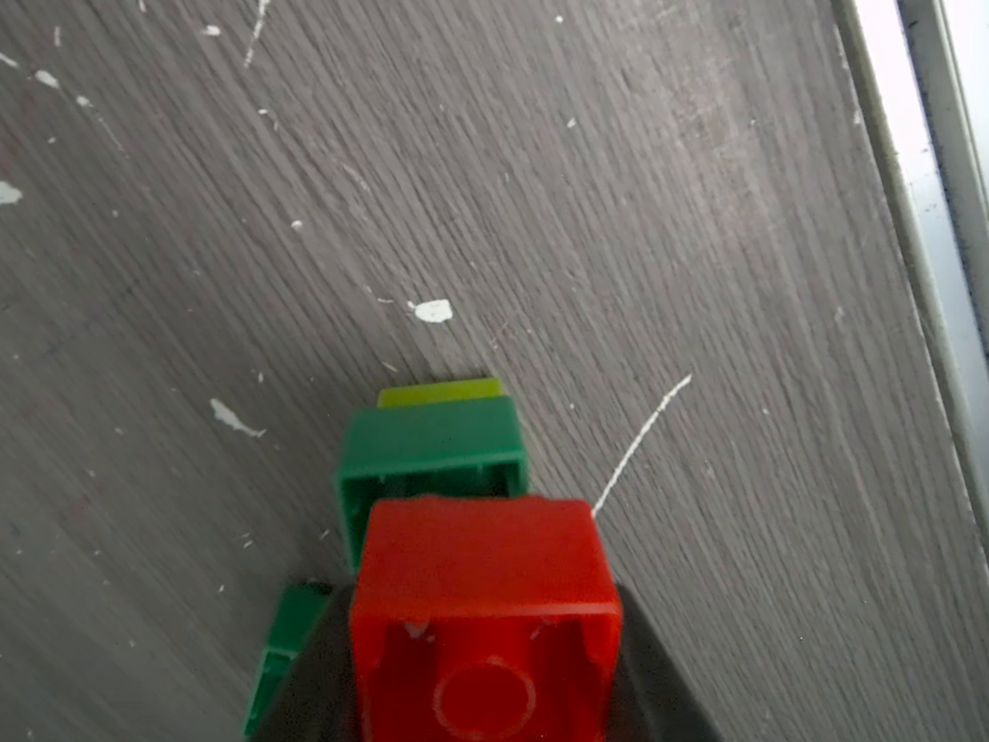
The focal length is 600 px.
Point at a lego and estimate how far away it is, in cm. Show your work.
Pixel: (487, 603)
Endpoints: (355, 668), (614, 668)
Span in the image = 614 − 355 = 259 px
True span ≈ 3.1 cm
Distance from the camera = focal length × true span ÷ span in the image = 600 × 3.1 ÷ 259 = 7.2 cm
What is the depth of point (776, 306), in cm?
16.0
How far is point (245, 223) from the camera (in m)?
0.145
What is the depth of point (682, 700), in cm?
7.1
